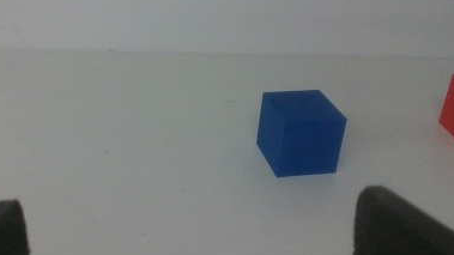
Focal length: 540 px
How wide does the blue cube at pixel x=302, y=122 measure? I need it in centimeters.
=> ~7.5 cm
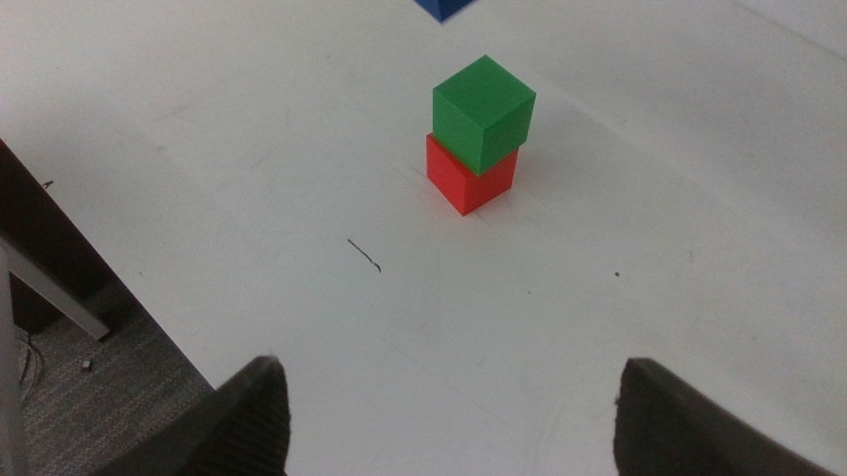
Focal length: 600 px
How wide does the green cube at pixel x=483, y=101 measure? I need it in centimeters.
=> ~6.8 cm
